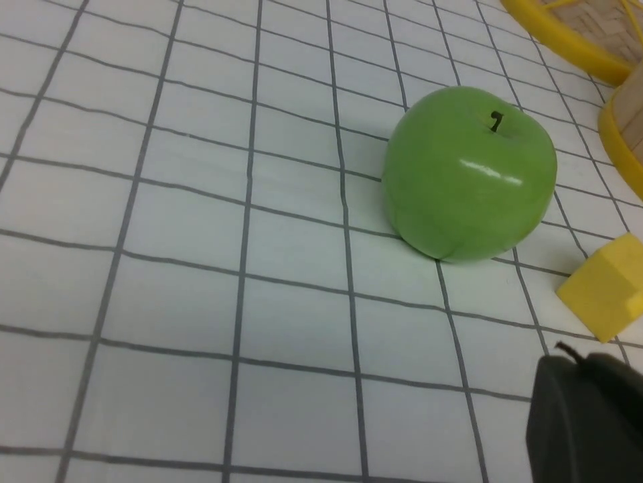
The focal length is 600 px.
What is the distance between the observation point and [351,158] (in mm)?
309

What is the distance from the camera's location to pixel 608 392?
0.323 ft

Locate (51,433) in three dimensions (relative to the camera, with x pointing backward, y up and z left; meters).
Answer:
(-0.169, -0.053, 0.074)

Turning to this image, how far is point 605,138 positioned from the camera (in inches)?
16.92

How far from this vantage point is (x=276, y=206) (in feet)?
0.867

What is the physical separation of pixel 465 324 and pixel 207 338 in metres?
0.112

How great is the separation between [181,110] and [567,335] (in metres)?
0.208

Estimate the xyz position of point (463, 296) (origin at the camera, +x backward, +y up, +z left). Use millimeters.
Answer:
(-268, -25, -63)

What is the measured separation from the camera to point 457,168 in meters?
0.240

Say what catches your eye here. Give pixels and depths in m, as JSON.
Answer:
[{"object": "green apple", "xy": [469, 172], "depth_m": 0.239}]

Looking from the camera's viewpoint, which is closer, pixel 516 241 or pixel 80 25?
pixel 516 241

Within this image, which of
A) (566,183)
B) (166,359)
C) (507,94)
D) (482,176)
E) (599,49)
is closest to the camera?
(166,359)

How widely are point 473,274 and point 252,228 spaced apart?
107mm

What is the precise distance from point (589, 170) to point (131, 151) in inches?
11.59

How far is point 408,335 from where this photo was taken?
240mm

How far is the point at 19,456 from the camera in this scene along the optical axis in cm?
16.3

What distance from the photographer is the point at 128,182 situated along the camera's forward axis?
9.58 inches

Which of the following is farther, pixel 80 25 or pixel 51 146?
pixel 80 25
